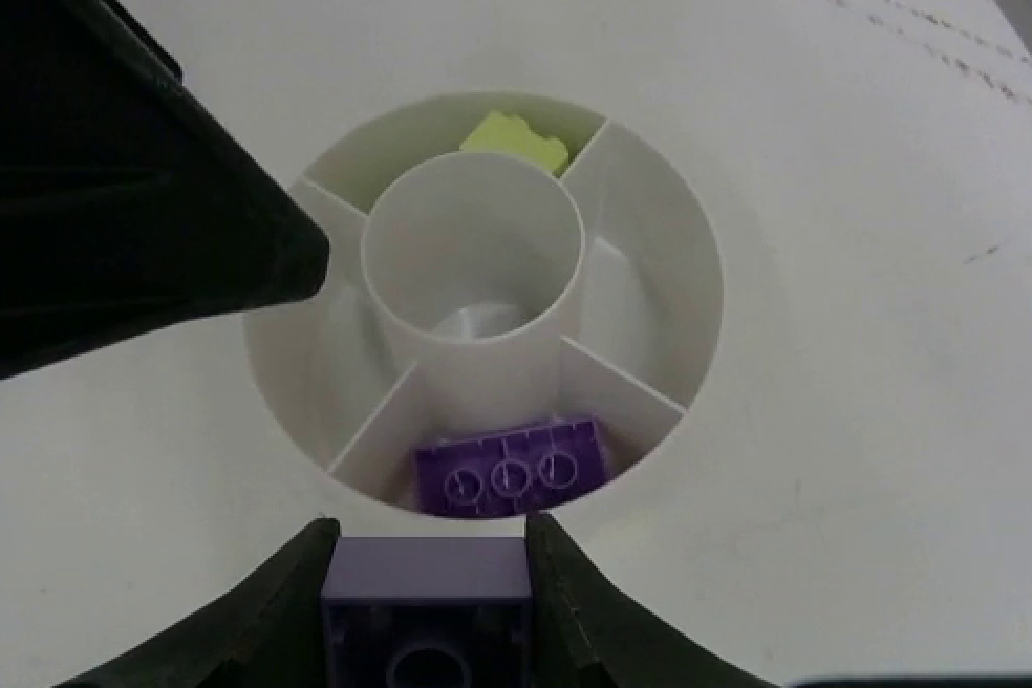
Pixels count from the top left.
In the real world, how wide is the round white cup @ (475, 238), in mm? Tell me briefly.
=> Just about 61 mm.
How far apart, point to point, are the round white cup @ (475, 238) and the purple brick @ (428, 619), in mm? Tell me briefly.
=> Looks like 174 mm.
I'd like the distance from the camera to the round white cup @ (475, 238). In mm, please. Tell me briefly.
=> About 273 mm from the camera.
